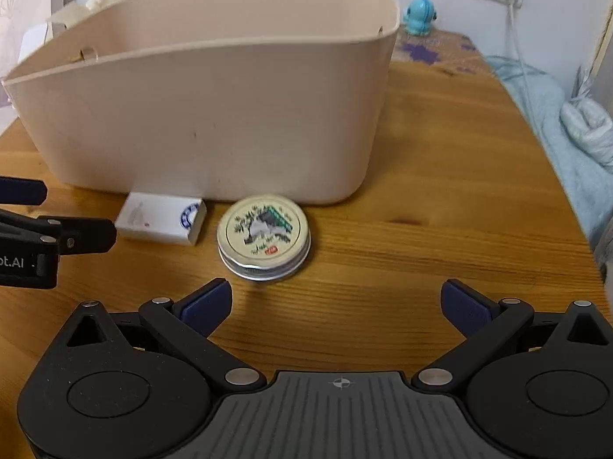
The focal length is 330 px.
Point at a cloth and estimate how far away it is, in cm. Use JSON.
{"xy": [596, 191], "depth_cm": 37.8}
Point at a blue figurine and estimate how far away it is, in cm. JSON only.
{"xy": [420, 15], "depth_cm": 45.9}
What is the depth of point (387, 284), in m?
0.186
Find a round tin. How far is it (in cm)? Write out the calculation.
Position in the image: (264, 241)
Endpoints: (218, 246), (309, 230)
Size in pixels = √((309 - 218)² + (246 - 230)²) = 92 px
True size ≈ 5.2 cm
Depth = focal length × true size / size in pixels = 330 × 5.2 / 92 = 18.7 cm
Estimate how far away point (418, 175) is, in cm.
25.0
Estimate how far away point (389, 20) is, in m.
0.196
